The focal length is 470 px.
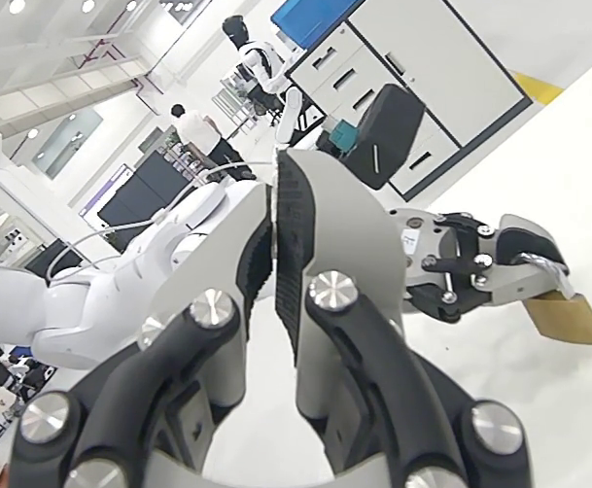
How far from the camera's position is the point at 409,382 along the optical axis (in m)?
0.089

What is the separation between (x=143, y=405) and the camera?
0.084 m

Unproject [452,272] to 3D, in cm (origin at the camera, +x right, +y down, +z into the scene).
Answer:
(10.1, 1.6, 31.3)

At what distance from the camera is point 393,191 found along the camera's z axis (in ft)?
7.755

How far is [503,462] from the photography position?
0.086 meters

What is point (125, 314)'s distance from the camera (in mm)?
536

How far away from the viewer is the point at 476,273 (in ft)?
1.020

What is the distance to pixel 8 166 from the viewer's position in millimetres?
5650

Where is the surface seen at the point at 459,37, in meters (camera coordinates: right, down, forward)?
(0.735, -0.916, 2.025)

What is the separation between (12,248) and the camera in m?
6.168

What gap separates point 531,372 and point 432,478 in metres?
0.316

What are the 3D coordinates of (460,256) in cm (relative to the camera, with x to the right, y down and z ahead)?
(10.8, 0.6, 31.7)

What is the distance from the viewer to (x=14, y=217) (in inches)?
231.59

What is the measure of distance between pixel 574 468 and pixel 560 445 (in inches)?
0.68
